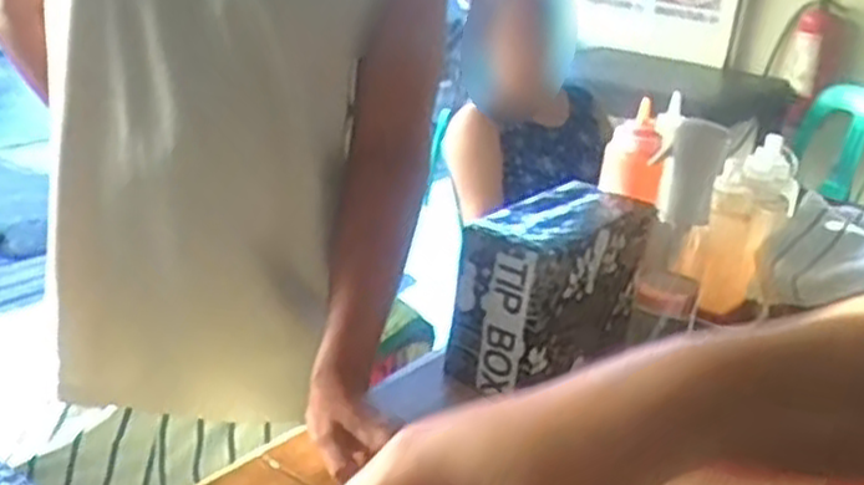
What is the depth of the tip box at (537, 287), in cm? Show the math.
Opposite edges: (549, 189), (549, 379)
Physical span ≈ 20.7 cm
Span in pixels = 379 - 189 = 190 px
Focal length ≈ 920 px
Depth = focal length · physical span / span in pixels = 920 · 20.7 / 190 = 100.2 cm
